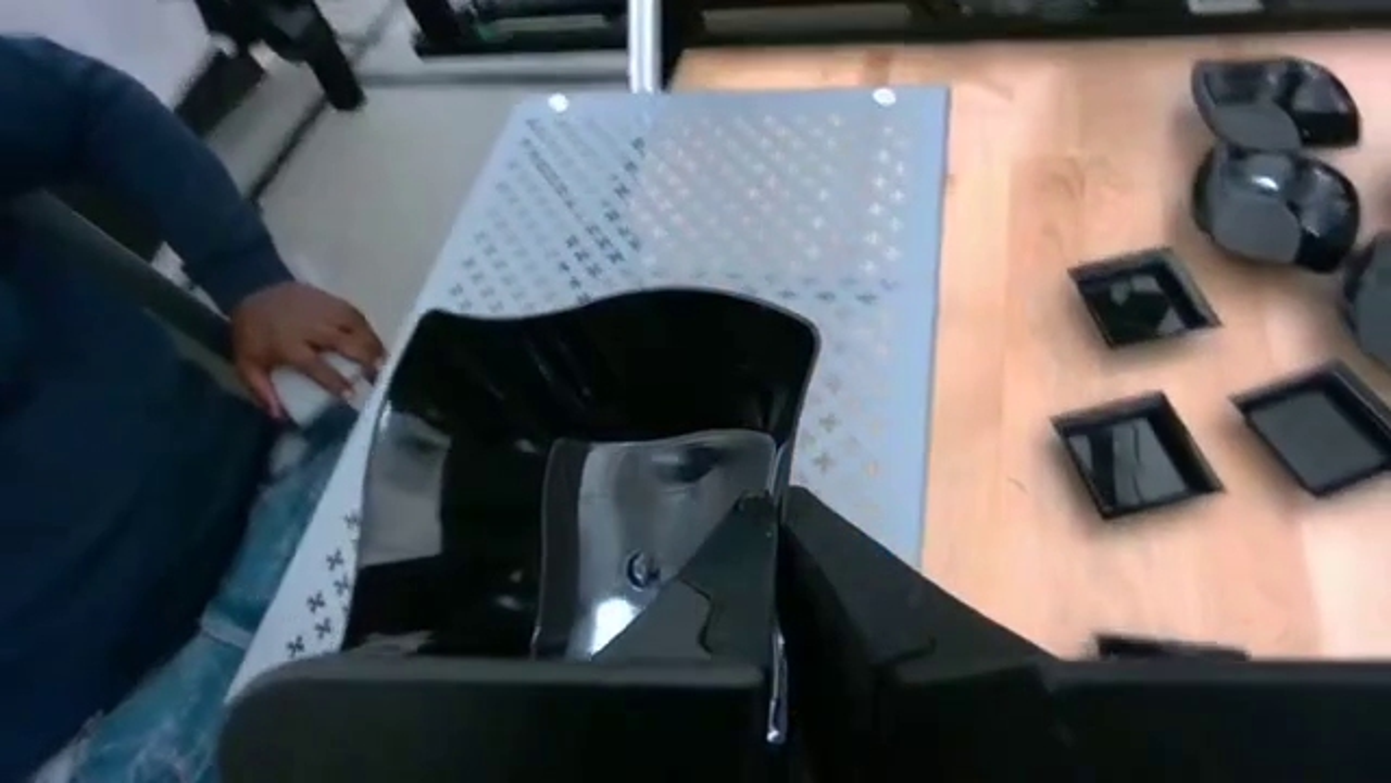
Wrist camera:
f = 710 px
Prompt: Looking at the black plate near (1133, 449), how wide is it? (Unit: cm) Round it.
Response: Maybe 6cm.

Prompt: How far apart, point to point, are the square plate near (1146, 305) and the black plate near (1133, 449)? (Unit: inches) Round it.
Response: 4in or so.

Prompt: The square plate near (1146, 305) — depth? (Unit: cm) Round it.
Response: It's about 41cm away.

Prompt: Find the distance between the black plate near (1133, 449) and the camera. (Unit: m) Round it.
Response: I'd estimate 0.38m.

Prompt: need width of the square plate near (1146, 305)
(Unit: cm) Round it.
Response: About 6cm, judging by the image.

